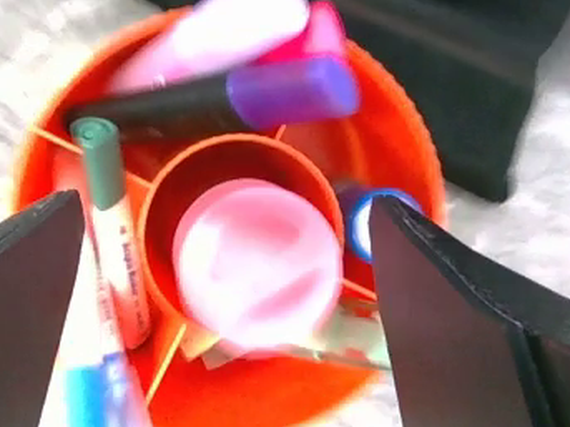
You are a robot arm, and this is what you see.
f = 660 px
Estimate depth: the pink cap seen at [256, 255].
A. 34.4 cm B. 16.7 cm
B
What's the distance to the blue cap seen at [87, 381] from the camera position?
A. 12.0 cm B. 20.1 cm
B
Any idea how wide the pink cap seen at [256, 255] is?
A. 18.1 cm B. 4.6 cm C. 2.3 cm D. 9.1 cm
B
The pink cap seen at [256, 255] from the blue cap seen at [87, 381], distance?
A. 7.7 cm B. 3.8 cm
A
